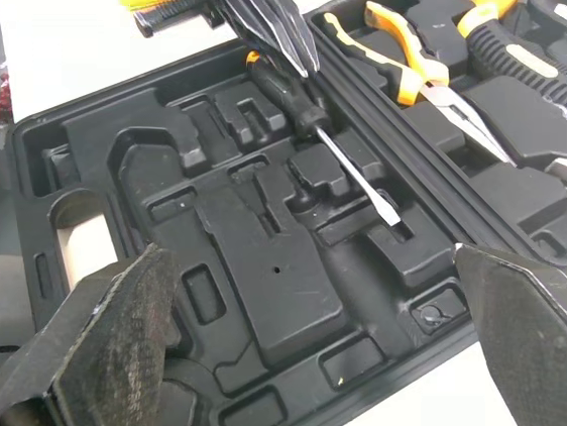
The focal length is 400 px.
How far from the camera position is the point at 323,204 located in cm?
20.4

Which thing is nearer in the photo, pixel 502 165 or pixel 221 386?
pixel 221 386

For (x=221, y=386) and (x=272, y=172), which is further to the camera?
(x=272, y=172)

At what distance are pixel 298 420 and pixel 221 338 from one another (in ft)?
0.155

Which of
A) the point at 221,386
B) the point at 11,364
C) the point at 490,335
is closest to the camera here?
the point at 11,364

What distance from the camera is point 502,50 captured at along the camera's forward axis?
0.772 ft

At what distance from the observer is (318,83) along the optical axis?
24.0 centimetres

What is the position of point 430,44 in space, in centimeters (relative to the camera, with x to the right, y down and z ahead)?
(9.4, -10.8, 25.0)

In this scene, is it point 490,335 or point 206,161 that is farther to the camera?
point 206,161

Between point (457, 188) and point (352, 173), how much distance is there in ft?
0.169

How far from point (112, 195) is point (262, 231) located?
85mm

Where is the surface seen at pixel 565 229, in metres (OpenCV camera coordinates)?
(0.132, 0.008, 0.179)

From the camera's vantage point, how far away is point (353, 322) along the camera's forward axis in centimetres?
16.7

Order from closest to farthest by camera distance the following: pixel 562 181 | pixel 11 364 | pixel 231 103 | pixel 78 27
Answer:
pixel 11 364
pixel 562 181
pixel 231 103
pixel 78 27

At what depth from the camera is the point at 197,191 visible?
22.3 centimetres

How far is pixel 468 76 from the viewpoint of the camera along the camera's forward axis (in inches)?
9.85

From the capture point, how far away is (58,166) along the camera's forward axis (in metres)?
0.240

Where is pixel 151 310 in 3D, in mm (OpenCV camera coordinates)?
(-27, 20, 82)

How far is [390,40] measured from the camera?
0.855 feet

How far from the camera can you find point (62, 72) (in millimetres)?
303

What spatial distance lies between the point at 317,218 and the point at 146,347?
0.436ft

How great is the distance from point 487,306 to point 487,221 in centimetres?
10.2

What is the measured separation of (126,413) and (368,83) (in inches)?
8.35
